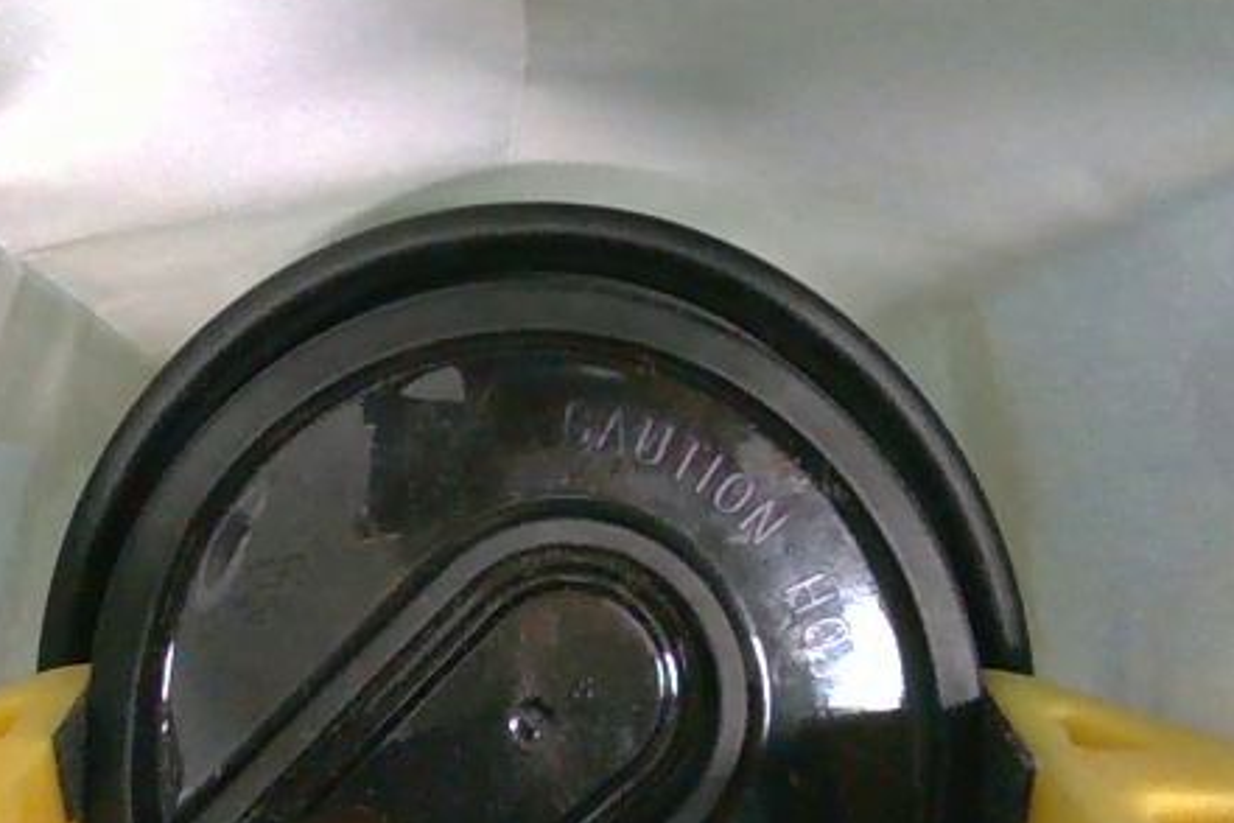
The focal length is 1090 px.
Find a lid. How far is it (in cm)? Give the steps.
Position in the image: (535, 597)
Edges: (51, 608), (1017, 608)
Size in pixels = 1017 - 51 = 966 px
Actual size ≈ 8.2 cm
Distance = focal length × actual size / size in pixels = 1090 × 8.2 / 966 = 9.3 cm
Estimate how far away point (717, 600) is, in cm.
8.8
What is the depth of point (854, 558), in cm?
8.9
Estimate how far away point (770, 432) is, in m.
0.090
